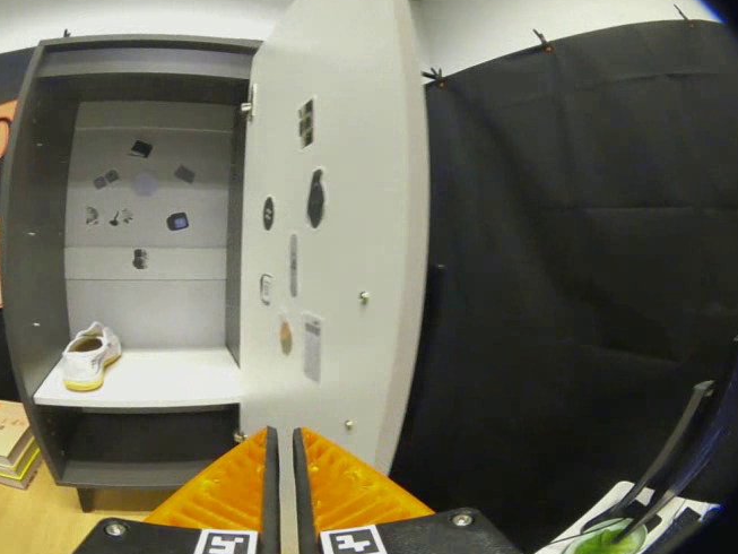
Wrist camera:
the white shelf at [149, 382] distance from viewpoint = 473 millimeters.
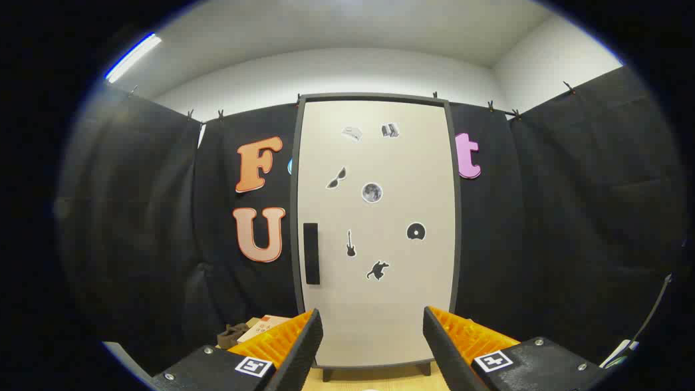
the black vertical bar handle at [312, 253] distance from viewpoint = 370 millimeters.
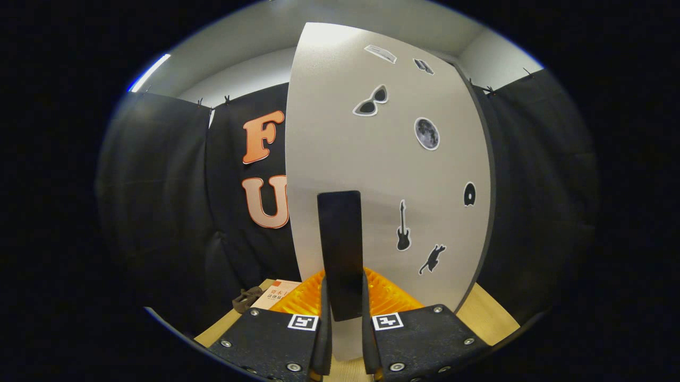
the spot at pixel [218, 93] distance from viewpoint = 868 millimeters.
